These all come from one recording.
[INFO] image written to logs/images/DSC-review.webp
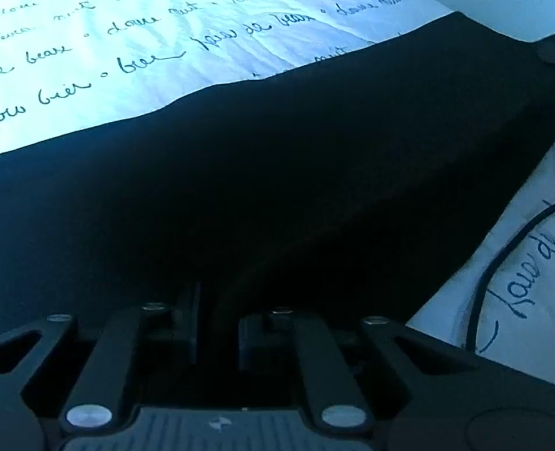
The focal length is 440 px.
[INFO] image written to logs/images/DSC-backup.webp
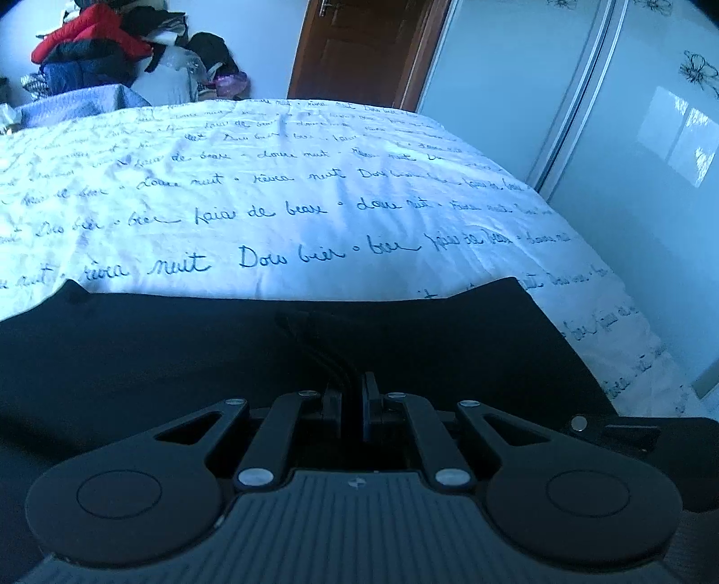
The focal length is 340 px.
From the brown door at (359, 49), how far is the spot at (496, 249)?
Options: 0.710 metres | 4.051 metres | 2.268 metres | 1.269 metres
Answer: 2.268 metres
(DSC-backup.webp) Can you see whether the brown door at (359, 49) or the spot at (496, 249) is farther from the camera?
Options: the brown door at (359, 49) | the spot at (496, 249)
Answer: the brown door at (359, 49)
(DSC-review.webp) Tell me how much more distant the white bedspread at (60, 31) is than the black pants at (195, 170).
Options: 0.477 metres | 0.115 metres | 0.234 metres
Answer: 0.115 metres
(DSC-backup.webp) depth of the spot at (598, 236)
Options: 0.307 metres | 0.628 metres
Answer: 0.628 metres
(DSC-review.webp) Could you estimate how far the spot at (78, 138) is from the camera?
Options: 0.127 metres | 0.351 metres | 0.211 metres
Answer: 0.211 metres
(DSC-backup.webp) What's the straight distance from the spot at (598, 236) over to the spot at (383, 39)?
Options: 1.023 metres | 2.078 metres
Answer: 2.078 metres
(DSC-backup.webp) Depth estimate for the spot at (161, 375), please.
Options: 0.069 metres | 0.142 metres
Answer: 0.142 metres
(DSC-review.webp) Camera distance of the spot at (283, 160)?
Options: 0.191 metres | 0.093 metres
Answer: 0.191 metres
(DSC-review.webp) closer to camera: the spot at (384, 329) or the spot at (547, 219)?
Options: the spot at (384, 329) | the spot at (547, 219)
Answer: the spot at (384, 329)
